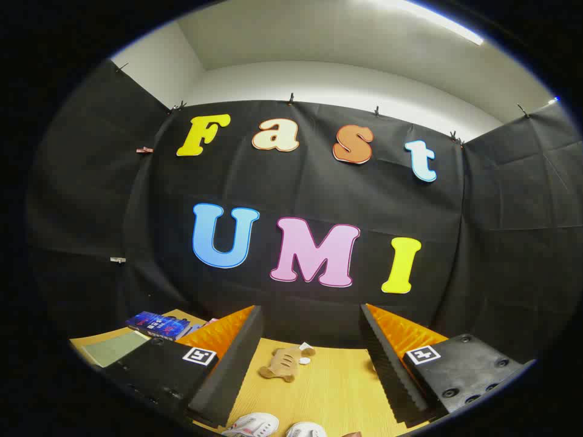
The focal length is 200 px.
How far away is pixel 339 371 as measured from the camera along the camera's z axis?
0.473m

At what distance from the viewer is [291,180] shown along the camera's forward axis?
2.917 ft

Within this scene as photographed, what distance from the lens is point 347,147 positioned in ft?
2.946

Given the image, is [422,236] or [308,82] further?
[308,82]

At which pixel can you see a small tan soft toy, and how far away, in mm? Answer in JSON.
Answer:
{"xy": [280, 365], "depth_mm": 454}

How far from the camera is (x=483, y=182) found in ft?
2.255

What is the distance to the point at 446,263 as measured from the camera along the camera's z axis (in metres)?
0.754

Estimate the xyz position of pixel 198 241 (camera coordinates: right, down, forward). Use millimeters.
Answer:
(-454, 120, 887)

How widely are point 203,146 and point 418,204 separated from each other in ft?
3.899

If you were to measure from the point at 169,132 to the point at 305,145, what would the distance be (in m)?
0.963

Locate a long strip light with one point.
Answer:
(443,22)

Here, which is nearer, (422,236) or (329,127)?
(422,236)

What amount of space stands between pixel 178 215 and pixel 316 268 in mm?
758

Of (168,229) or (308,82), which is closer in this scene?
(168,229)

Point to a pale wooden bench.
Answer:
(333, 388)

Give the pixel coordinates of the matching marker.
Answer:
(422, 354)

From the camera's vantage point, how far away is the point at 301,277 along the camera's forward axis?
0.811 metres

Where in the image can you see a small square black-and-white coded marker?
(200,355)

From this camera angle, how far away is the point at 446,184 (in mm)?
824

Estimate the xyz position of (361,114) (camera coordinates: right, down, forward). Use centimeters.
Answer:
(37.2, -68.9, 94.2)

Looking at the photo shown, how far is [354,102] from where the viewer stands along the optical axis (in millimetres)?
1006

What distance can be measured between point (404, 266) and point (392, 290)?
140 millimetres

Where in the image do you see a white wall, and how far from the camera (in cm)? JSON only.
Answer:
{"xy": [310, 78], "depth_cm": 108.9}
